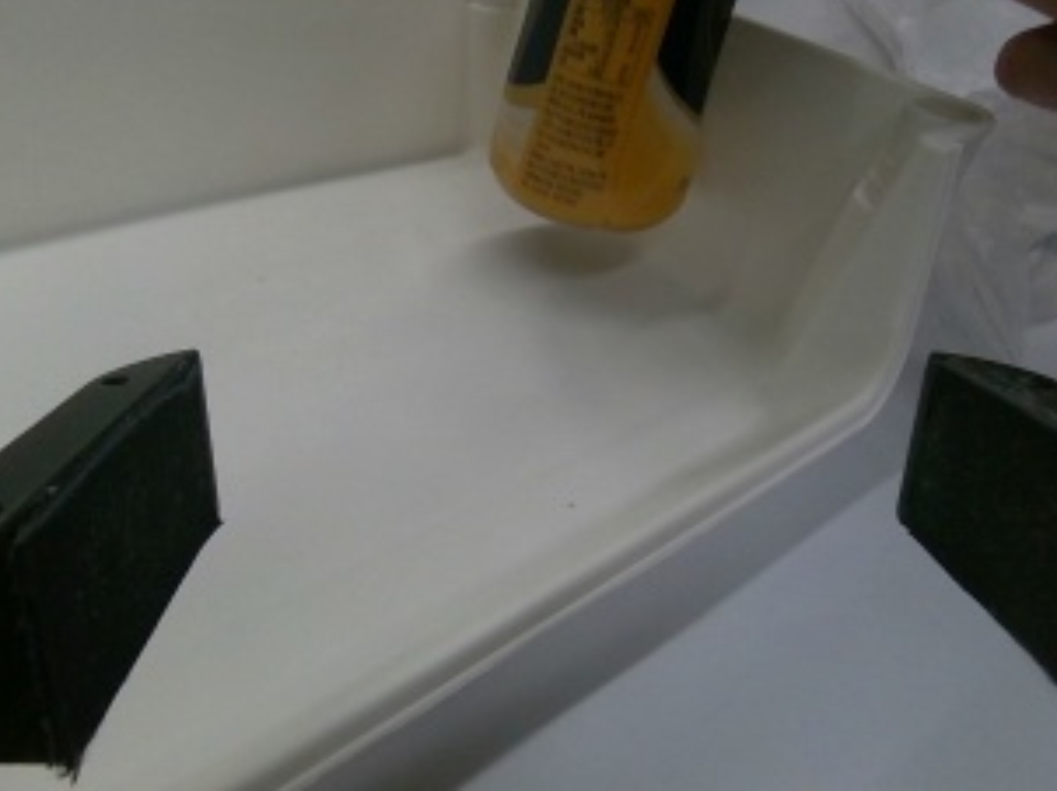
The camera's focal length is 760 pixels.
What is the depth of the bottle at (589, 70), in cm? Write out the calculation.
Real size ~ 5.2 cm
Edge pixels: (515, 51), (701, 99)
Size in pixels = sqrt((701 - 515)**2 + (99 - 51)**2) = 192 px
Distance = focal length * real size / size in pixels = 760 * 5.2 / 192 = 20.6 cm
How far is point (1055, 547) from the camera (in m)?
0.07
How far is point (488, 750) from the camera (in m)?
0.14
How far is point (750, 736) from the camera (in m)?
0.14
